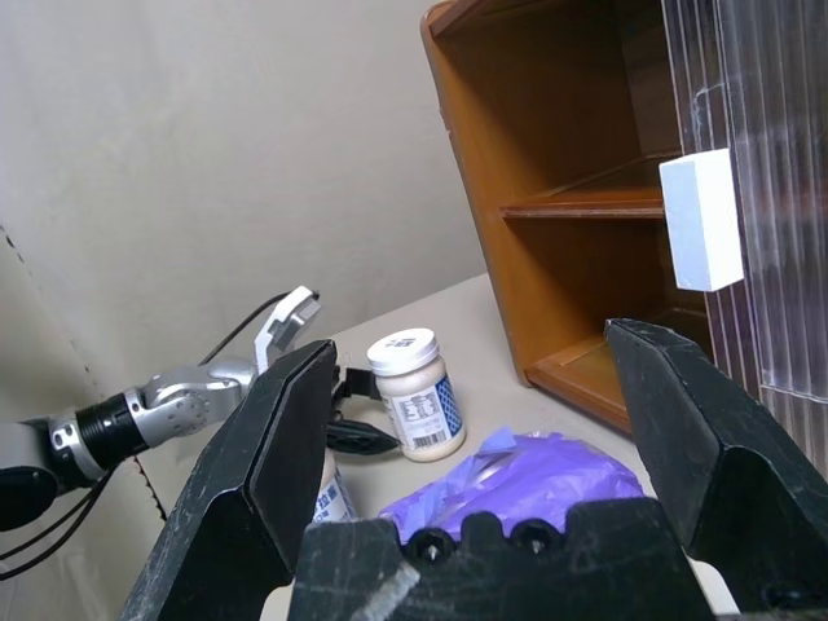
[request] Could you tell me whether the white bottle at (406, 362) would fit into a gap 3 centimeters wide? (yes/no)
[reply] no
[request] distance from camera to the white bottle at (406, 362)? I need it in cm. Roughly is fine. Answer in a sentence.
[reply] The distance from the camera to the white bottle at (406, 362) is 38 centimeters.
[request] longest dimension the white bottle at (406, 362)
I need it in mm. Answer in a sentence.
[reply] Based on the photo, the length of the white bottle at (406, 362) is estimated at 107 millimeters.
